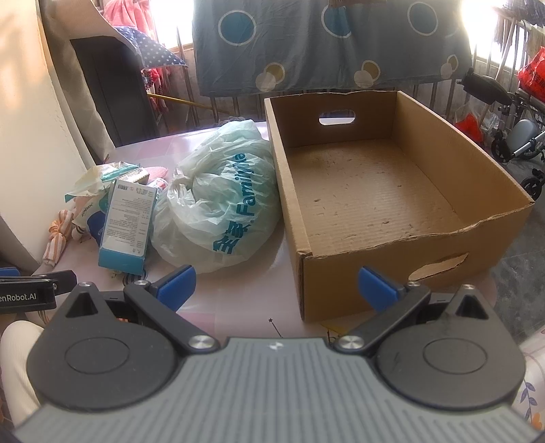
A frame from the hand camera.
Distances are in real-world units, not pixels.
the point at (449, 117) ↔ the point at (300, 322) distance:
1742 mm
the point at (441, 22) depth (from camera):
926 mm
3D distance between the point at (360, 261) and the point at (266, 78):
1399 mm
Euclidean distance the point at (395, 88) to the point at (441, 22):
561 mm
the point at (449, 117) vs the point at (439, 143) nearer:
The point at (439, 143)
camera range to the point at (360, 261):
194 mm
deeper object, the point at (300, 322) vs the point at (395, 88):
The point at (395, 88)
